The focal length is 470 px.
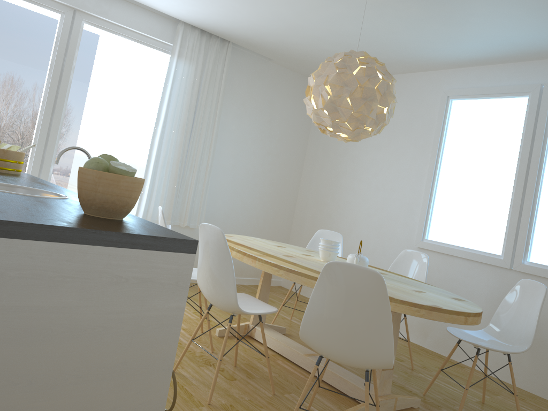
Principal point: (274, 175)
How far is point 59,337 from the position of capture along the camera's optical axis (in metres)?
1.15

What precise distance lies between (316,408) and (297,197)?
3654mm

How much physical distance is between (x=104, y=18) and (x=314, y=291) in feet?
11.8

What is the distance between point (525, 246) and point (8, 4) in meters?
4.79

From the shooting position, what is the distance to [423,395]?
10.4ft

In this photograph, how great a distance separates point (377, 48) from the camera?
457 cm

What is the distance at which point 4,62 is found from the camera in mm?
4080

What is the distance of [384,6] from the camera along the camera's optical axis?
3.63 meters

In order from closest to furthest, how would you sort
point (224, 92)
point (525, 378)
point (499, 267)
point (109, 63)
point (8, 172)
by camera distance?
1. point (8, 172)
2. point (525, 378)
3. point (499, 267)
4. point (109, 63)
5. point (224, 92)

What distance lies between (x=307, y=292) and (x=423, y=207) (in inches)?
73.6

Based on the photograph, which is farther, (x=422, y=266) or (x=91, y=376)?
(x=422, y=266)

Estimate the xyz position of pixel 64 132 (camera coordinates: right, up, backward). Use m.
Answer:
(-1.96, 0.40, -4.43)

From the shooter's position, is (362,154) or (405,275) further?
(362,154)

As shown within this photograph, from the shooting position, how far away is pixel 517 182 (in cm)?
399

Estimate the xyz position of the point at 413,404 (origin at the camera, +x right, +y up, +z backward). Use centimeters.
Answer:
(86, -141, -291)

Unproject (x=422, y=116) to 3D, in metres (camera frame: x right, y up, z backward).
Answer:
(1.54, 0.61, -4.90)

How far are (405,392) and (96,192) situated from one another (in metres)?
2.64

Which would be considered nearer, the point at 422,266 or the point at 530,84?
the point at 422,266

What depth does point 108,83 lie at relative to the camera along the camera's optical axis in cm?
464

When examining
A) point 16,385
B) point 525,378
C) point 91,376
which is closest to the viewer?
point 16,385

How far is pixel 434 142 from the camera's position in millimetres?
4676

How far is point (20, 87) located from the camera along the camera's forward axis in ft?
13.7

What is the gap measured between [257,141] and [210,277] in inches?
127
